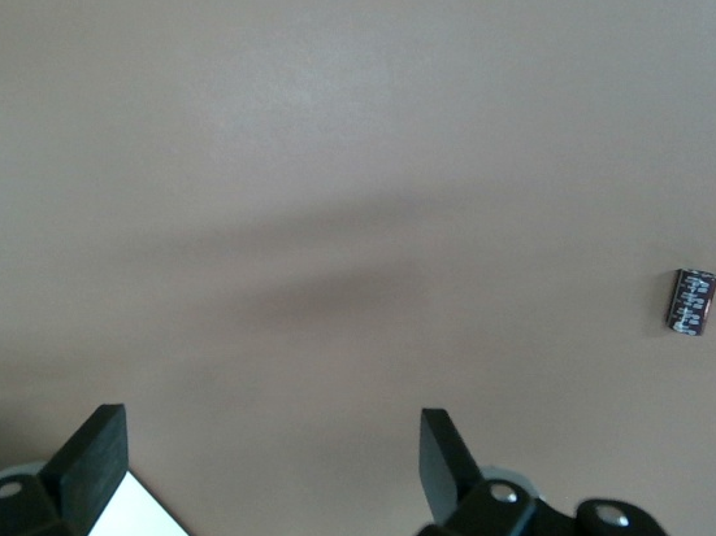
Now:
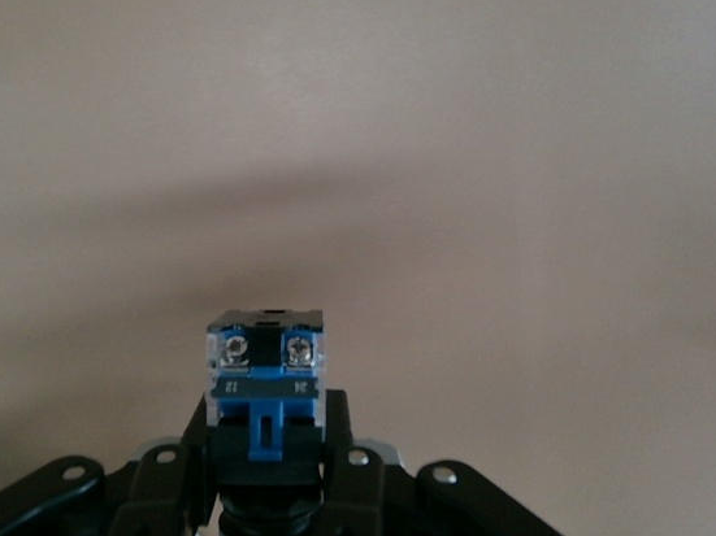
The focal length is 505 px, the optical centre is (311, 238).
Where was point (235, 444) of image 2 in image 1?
moved
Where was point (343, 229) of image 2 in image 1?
[258, 213]
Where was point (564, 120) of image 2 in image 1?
[447, 108]
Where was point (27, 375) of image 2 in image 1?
[5, 347]
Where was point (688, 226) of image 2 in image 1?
[576, 199]
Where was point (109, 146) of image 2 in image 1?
[60, 152]
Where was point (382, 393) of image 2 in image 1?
[306, 360]
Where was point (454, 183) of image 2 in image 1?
[352, 169]
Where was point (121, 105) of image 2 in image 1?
[67, 118]
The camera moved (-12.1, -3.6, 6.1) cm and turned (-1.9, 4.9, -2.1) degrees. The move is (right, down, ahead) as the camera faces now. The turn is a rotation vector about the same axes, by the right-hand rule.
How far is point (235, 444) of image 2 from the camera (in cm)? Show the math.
Match in image 1: it moved, so can't triangulate
Depth ≈ 12.6 cm
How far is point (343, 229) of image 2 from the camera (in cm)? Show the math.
Match in image 1: (258, 213)
Lens distortion: small
Without the rotation = (258, 213) rotated by (1.9, -4.9, 2.1) degrees = (215, 193)
Parallax in x = 215 - 343 = -128 px
Pixels from centre = 215 - 311 = -96 px
Depth = (focal length * move right - pixels from centre * move ahead) / parallax = (505 * (-12.1) - (-96) * 6.1) / (-128) = (-6110.5 - (-585.6)) / (-128) = -5524.9 / (-128) = 43.2 cm
